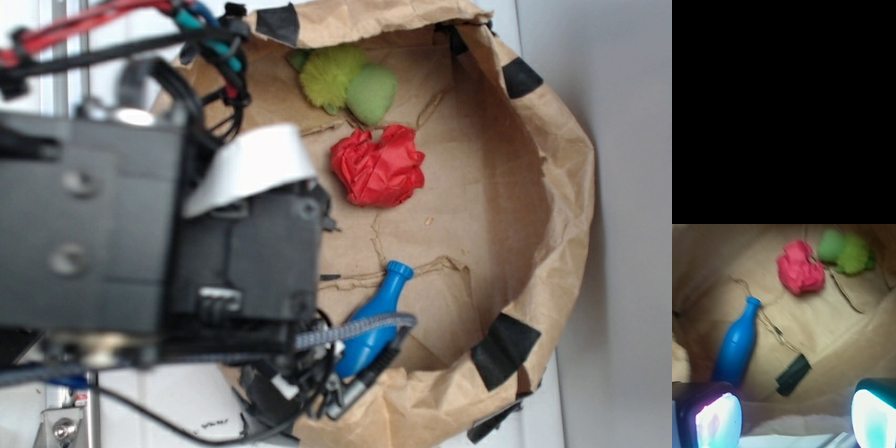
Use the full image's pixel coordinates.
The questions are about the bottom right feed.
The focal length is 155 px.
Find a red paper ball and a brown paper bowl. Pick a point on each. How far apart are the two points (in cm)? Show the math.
Red paper ball: pixel (801, 267), depth ≈ 16.0 cm
Brown paper bowl: pixel (869, 345), depth ≈ 17.6 cm
Difference in the image plane ≈ 11.6 cm
Depth difference = 17.6 − 16.0 = 1.6 cm
Distance = √(difference in the image plane² + depth difference²) = √(11.6² + 1.6²) = 11.7 cm
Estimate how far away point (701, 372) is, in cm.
18.6
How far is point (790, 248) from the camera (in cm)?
15.8
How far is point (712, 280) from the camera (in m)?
0.196
